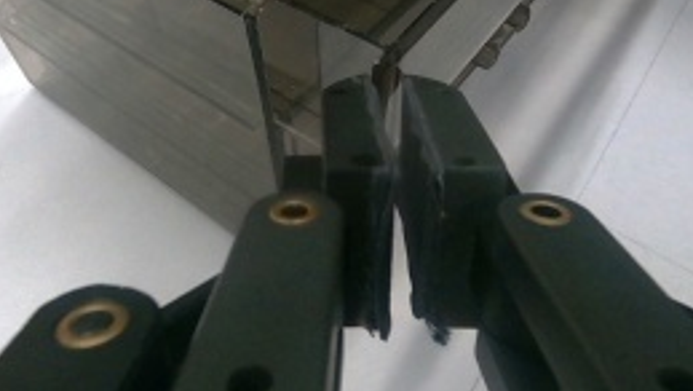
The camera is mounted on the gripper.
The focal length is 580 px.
Operator: Depth reading at the spot at pixel 429,271?
A. 3.4cm
B. 14.8cm
C. 9.0cm
D. 5.5cm
Robot: C.
Operator: What's nearer the camera in this picture, the spot at pixel 434,178 or the spot at pixel 111,349?
A. the spot at pixel 111,349
B. the spot at pixel 434,178
Robot: A.
Operator: Work out whether the spot at pixel 199,274 or the spot at pixel 306,311 is the more distant one.
A. the spot at pixel 306,311
B. the spot at pixel 199,274
Robot: B.
Operator: What is the direct line distance between the spot at pixel 434,178 and the spot at pixel 68,97?
A. 9.0cm
B. 16.2cm
Robot: B.
Operator: The spot at pixel 68,97: less than 40cm from camera?
A. No
B. Yes
Robot: B.
